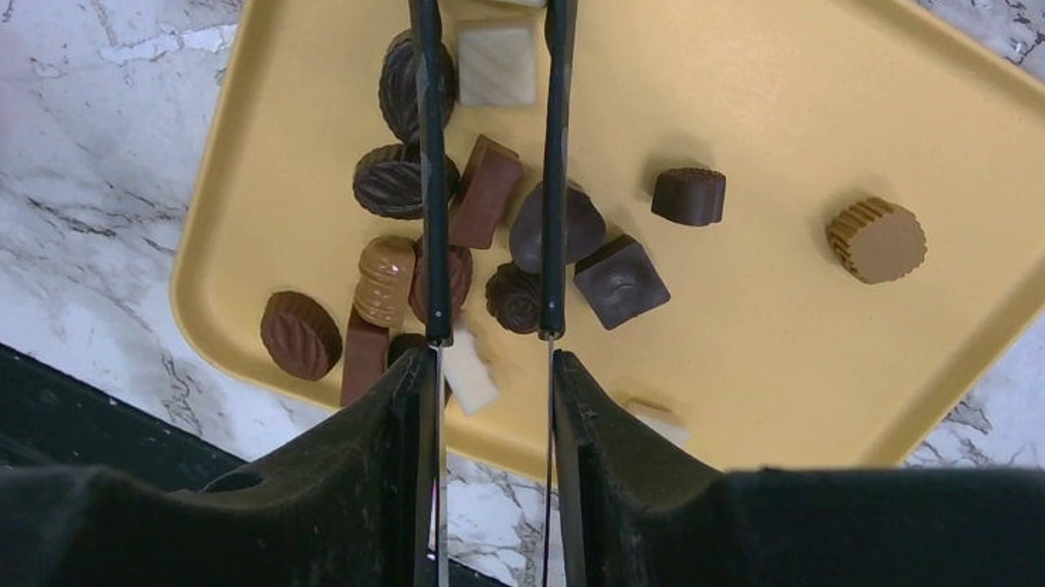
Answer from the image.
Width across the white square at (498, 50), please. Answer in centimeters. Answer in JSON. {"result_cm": 2.3}
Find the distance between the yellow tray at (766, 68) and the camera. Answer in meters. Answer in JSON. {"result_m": 0.206}
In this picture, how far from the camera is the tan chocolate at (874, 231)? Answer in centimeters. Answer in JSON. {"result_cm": 21.4}
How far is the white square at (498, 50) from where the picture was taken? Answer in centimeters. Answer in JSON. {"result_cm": 18.7}
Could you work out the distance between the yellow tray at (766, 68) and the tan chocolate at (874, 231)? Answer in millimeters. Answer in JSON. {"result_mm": 69}
